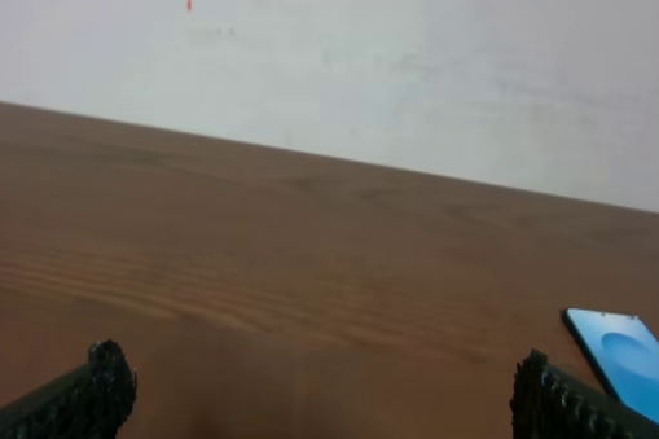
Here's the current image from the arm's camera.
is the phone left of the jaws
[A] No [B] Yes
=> A
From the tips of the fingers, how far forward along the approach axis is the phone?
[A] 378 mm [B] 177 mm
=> B
